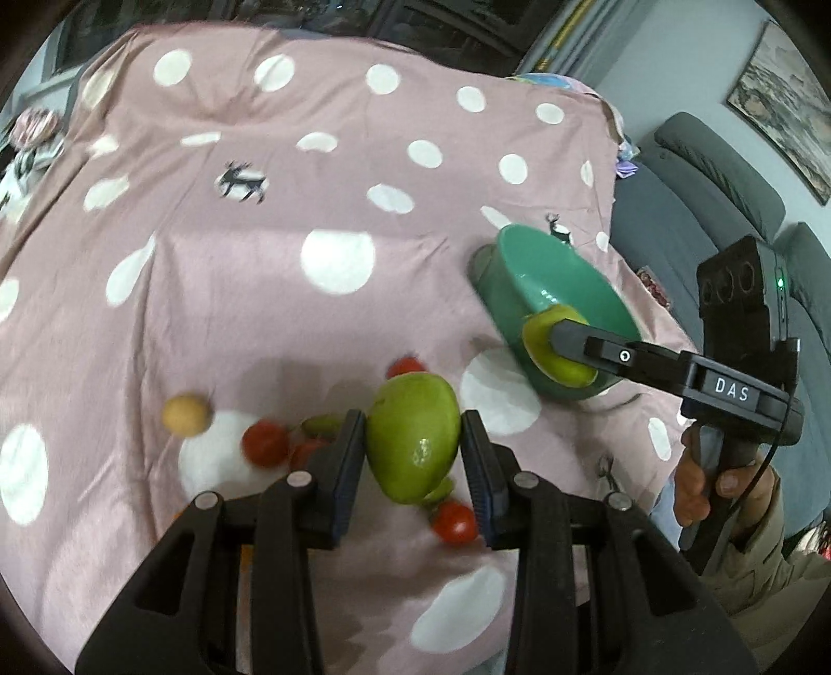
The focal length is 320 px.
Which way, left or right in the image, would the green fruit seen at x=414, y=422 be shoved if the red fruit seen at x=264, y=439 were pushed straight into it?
right

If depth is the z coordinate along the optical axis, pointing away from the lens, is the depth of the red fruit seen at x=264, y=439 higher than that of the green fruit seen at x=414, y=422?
yes

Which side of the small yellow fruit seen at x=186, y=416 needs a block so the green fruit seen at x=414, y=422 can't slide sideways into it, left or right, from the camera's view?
right

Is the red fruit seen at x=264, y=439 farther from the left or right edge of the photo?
right

